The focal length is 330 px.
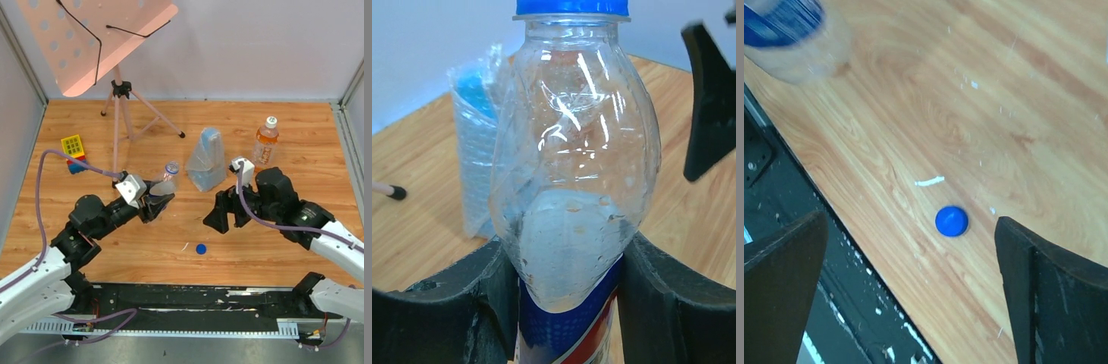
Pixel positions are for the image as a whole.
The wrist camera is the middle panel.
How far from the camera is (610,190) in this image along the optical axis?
8.5cm

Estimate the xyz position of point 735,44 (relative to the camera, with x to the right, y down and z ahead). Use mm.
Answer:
(381, -288, 664)

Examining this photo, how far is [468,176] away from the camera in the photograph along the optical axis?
0.365 metres

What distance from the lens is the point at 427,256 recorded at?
0.424m

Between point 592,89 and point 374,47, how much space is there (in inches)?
24.68

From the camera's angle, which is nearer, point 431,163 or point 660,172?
point 660,172

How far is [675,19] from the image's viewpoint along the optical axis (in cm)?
71.6

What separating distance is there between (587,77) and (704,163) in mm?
211

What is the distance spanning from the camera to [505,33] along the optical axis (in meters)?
0.780

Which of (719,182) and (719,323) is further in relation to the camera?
(719,182)

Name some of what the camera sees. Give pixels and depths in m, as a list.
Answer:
- Pepsi bottle [573, 152]: 0.082 m

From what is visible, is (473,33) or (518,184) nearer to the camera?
(518,184)

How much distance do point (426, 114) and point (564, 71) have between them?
0.623 metres

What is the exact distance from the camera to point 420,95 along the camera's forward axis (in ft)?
2.234

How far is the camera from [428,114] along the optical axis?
2.113 ft

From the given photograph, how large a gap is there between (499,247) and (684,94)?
2.026 feet

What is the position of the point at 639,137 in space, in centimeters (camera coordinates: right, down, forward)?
(2.3, -1.2, 8.7)

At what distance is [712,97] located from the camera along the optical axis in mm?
240
